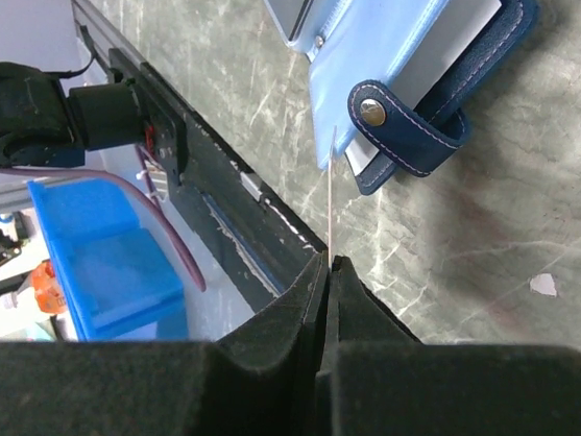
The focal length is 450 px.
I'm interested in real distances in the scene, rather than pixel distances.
The segment joining the spot at [66, 24] and the spot at [389, 8] has a length of 0.681 m.
The distance separating the spot at [123, 141] and the spot at [163, 33] is roughly 0.122 m.
Measured from the camera, the spot at [123, 141] is 0.476 m away.
The spot at [519, 134] has a depth from the camera of 0.142 m.
The spot at [277, 159] lies at roughly 0.289 m from the camera.
The spot at [519, 134] and the spot at [134, 21] are 0.430 m apart.
Seen from the camera, the spot at [163, 33] lies at a depth of 0.405 m.
